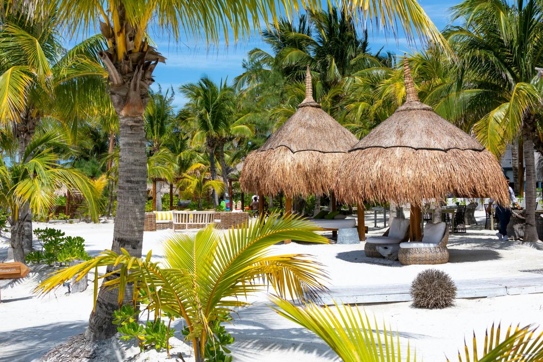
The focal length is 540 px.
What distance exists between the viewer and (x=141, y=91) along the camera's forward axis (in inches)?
217

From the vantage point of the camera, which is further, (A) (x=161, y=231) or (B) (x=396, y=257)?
(A) (x=161, y=231)

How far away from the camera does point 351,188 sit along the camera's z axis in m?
11.5

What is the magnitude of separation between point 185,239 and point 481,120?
1133cm

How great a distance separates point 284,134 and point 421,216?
16.5 ft

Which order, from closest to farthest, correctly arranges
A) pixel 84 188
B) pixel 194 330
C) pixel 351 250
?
1. pixel 194 330
2. pixel 84 188
3. pixel 351 250

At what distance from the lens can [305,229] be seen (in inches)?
151

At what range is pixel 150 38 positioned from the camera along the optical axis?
6.67 meters

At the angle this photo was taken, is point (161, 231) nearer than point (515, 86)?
No

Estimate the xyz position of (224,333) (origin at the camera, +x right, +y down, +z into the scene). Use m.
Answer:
(-0.38, 1.25, 4.49)

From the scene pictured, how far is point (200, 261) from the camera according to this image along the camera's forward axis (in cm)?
392

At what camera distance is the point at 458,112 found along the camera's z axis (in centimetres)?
1429

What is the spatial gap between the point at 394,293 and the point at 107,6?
4.93 m

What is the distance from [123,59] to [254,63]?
91.0 ft

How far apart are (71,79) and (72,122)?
2.36m

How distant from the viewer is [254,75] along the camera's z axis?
32.0 metres

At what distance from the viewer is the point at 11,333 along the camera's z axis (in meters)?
6.91

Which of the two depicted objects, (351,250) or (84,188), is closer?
(84,188)

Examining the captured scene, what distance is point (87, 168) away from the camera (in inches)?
1329

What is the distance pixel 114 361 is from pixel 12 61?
30.2ft

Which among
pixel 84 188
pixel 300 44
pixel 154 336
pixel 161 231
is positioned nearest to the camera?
pixel 154 336

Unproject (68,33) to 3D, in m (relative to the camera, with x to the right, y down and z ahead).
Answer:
(-2.11, -1.53, 5.64)

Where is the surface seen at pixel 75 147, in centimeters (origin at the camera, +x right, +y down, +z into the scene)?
(-1227, -207, 3407)
